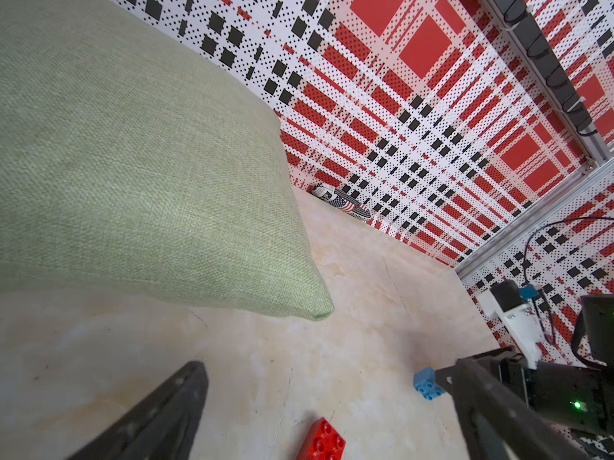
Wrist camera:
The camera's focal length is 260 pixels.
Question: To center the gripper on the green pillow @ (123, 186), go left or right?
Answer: left

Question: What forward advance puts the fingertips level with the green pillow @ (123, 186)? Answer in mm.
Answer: around 92 mm

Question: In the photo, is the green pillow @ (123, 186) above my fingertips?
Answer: yes

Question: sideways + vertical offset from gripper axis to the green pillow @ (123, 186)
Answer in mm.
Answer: 127 mm to the left and 37 mm up

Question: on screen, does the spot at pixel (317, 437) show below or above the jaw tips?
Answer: below

